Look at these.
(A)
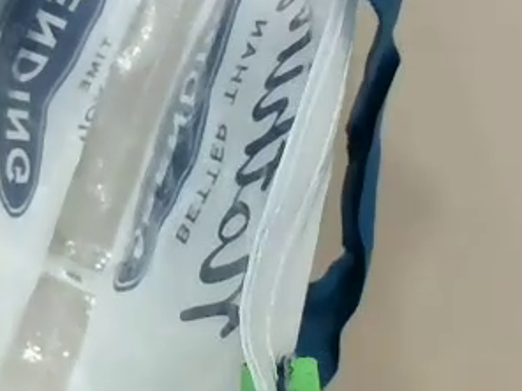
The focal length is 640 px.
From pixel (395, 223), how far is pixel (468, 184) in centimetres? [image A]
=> 4.8 cm.
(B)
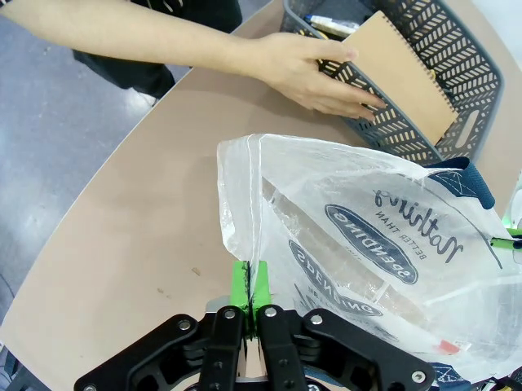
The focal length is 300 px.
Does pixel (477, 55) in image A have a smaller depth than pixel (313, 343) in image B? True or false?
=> False.
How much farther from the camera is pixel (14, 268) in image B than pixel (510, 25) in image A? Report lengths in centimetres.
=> 80.0 cm.
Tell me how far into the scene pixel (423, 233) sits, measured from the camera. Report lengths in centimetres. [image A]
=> 35.7 cm.
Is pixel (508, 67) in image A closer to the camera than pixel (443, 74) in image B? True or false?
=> True.
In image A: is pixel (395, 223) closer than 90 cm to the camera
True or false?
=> True.
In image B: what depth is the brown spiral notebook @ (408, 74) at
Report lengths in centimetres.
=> 37.2 cm.
